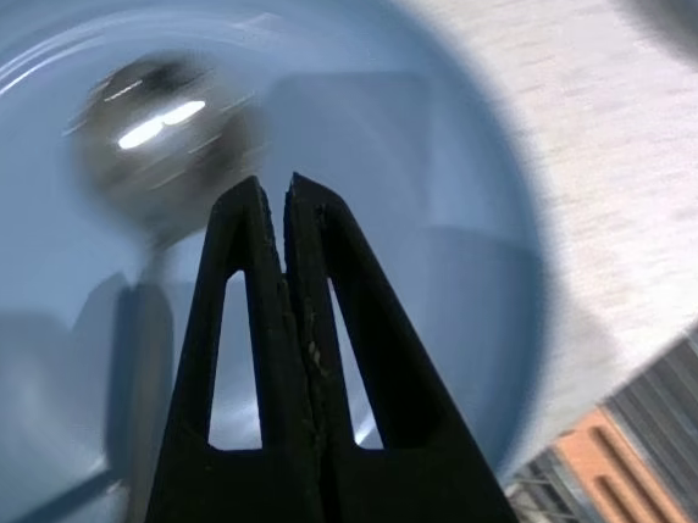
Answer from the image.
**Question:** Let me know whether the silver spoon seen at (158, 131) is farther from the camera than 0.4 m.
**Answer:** no

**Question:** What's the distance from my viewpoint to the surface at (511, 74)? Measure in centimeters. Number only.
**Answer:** 25.9

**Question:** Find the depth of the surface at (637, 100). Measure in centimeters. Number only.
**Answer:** 26.3

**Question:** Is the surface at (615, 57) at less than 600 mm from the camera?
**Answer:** yes

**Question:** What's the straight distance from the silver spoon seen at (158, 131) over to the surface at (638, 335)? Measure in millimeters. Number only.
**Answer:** 153

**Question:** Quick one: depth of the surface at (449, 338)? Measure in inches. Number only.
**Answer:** 9.1

